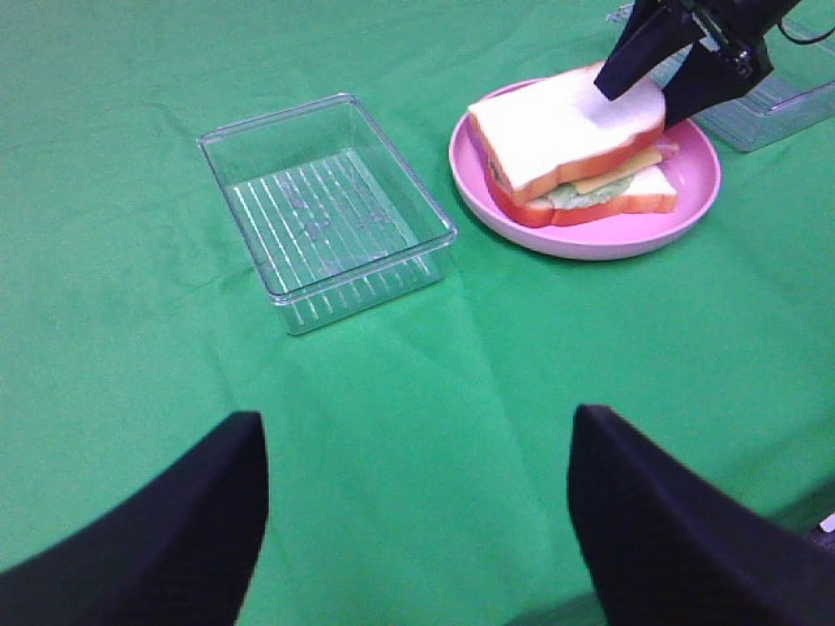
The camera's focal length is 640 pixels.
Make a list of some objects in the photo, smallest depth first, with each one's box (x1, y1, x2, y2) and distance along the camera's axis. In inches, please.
sandwich: [468, 63, 677, 227]; 18.6 in
clear plastic basket: [198, 94, 457, 334]; 20.0 in
pink plate: [449, 115, 721, 260]; 20.4 in
clear plastic basket: [607, 4, 835, 151]; 21.3 in

